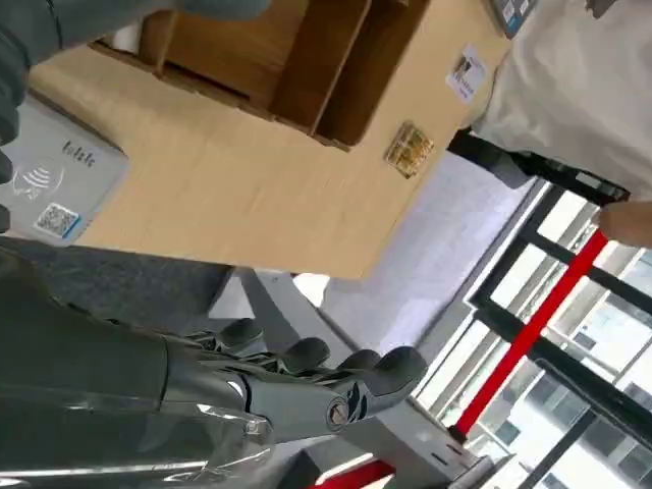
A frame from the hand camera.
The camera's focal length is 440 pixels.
Give me the depth of the spot at pixel x=379, y=313. Answer in a sentence.
It's roughly 2.82 m from the lens.
For the spot at pixel x=171, y=191 and the spot at pixel x=260, y=210, whose distance to the camera is larger? Answer in a sentence.
It would be the spot at pixel x=260, y=210.
If you measured straight from the spot at pixel x=390, y=423 to the spot at pixel x=171, y=191 with a ruler, what would you get? Tell me briefly.
Somewhere around 1.06 m.
